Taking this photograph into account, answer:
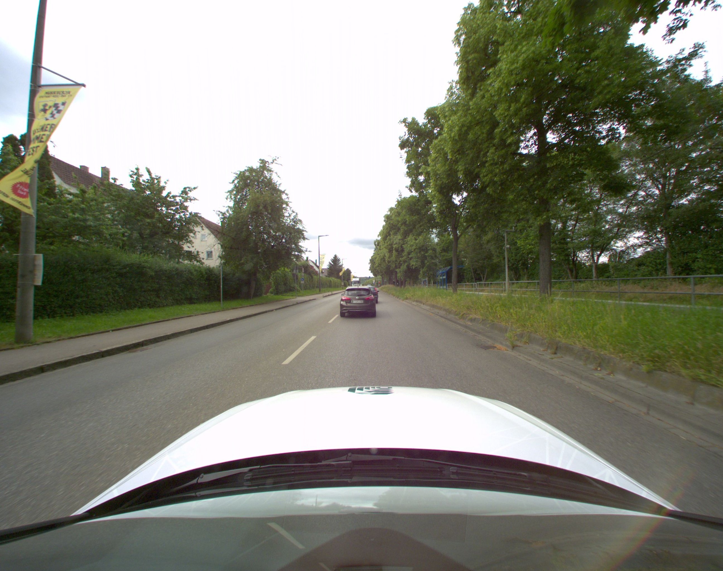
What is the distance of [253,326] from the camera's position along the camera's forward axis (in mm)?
11006

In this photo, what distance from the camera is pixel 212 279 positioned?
21.1 metres

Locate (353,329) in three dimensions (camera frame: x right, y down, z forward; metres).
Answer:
(-0.45, 1.58, 9.43)

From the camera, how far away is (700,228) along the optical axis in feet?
57.1

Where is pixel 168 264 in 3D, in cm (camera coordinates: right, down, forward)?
(-1244, -122, 1700)

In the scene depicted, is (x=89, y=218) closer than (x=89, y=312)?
Yes

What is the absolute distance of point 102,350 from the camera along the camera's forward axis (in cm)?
677

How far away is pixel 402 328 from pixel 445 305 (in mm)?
4881

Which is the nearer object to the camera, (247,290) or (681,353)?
(681,353)

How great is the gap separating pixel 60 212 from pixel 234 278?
12.6 metres

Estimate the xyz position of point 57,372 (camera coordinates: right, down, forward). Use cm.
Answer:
(-624, 178, 547)

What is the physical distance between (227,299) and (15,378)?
20.1 meters

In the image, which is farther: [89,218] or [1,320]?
[89,218]

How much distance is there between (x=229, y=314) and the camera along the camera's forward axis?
49.4 feet

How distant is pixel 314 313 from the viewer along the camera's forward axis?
15.6m

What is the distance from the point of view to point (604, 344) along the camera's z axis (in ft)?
14.8

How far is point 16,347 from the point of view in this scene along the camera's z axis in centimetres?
695

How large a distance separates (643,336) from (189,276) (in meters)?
21.6

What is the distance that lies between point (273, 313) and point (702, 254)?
89.5 feet

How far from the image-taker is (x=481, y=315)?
28.6ft

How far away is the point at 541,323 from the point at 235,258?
79.8ft

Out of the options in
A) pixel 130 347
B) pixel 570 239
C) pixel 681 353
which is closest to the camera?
pixel 681 353

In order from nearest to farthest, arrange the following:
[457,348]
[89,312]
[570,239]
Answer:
[457,348] < [89,312] < [570,239]
